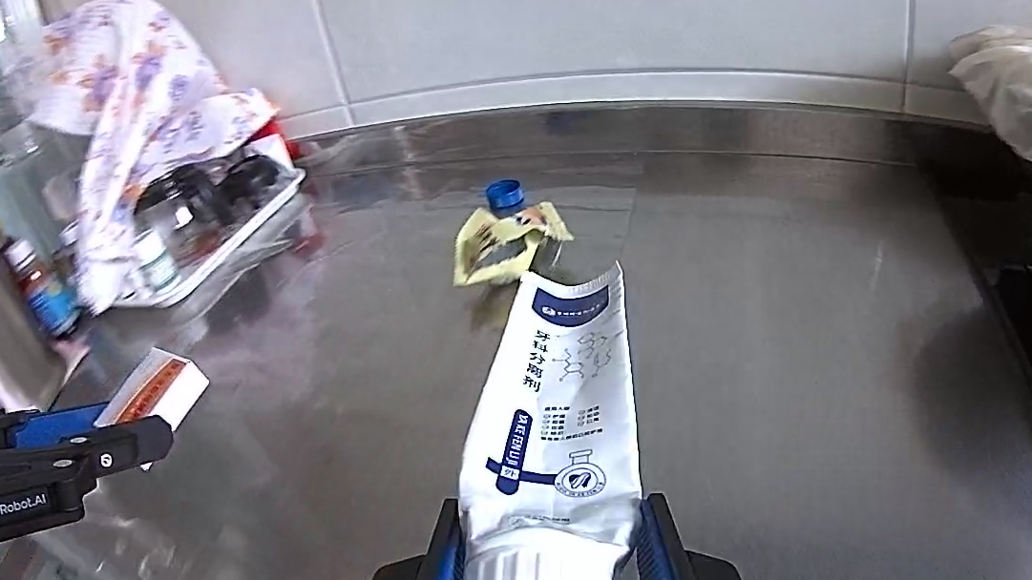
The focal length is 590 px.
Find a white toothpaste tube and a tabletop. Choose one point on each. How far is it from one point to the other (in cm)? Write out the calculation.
White toothpaste tube: pixel (562, 405), depth ~ 14.3 cm
Tabletop: pixel (801, 358), depth ~ 31.5 cm
Gap in the image plane ~ 13.6 cm
Depth gap = 31.5 - 14.3 = 17.2 cm
Total distance = sqrt(gap in the image plane**2 + depth gap**2) = sqrt(13.6**2 + 17.2**2) = 21.9 cm
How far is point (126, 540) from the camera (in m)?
0.28
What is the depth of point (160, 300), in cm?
47.0
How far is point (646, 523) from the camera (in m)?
0.11
